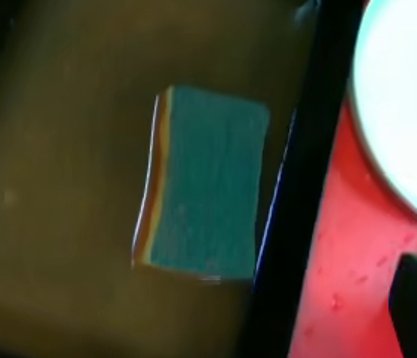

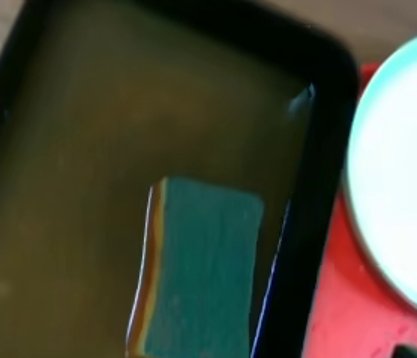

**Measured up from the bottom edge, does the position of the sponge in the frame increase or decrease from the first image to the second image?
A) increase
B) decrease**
B) decrease

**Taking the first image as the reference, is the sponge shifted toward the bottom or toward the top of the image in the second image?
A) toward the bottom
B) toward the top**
A) toward the bottom

